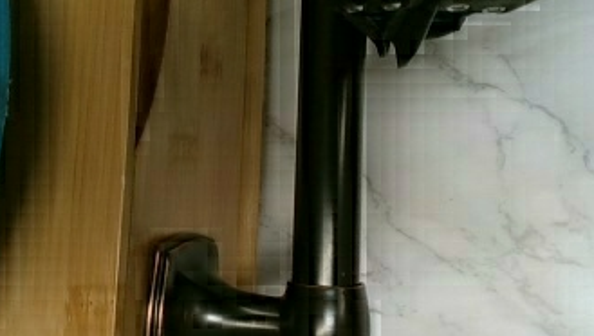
camera range to the drawer @ (197, 120) (inches) = 7.4
nearer item, pixel (141, 270) vs pixel (566, 271) = pixel (141, 270)
pixel (121, 188) z-depth (inches) = 5.6
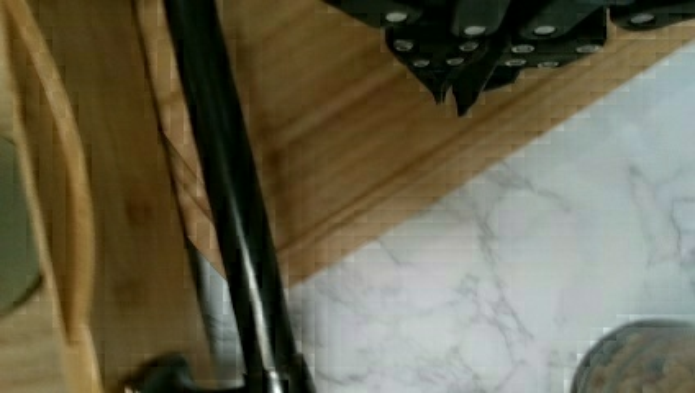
camera range to the handle @ (230, 203) (inches) = 8.1
nearer item, pixel (40, 216) vs pixel (664, 277) = pixel (40, 216)
pixel (651, 344) z-depth (inches) = 9.7
